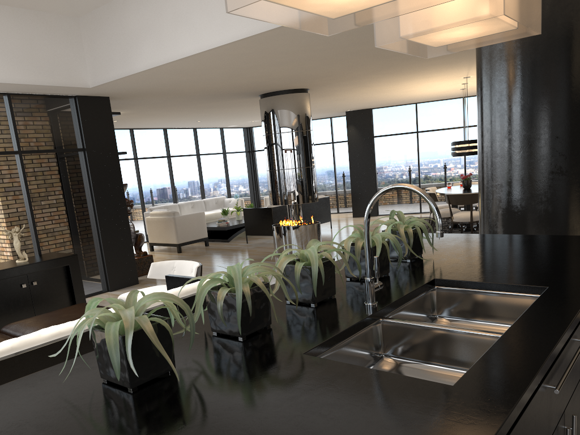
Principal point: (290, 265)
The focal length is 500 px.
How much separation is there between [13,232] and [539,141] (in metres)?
5.49

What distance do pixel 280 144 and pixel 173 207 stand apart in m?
5.16

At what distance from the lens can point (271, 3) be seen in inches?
65.2

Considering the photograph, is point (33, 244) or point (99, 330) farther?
point (33, 244)

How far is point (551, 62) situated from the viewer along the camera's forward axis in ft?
11.3

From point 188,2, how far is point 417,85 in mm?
5385

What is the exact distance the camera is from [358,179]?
1306 centimetres

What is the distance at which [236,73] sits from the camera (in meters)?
6.28

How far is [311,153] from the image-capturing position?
8.32 m

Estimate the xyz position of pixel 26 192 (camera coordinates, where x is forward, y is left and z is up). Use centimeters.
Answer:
(632, 333, 92)

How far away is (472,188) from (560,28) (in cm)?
654

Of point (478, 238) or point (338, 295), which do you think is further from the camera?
point (478, 238)

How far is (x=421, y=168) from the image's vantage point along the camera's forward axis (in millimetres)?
12642

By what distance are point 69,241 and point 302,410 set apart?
6570 millimetres

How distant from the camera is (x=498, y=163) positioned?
12.1 feet

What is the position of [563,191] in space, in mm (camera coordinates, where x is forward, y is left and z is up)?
(3636, -1991, 536)

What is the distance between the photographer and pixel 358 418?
3.30 feet

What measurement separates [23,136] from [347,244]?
18.9ft

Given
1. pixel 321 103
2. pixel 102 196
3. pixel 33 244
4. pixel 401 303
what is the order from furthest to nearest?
pixel 321 103 > pixel 102 196 > pixel 33 244 > pixel 401 303

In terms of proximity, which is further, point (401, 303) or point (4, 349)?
point (4, 349)

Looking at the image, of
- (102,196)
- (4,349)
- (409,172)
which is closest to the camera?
(4,349)

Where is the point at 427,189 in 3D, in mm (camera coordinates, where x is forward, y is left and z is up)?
(10134, -2795, 1539)

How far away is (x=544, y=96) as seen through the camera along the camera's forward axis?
3496 mm
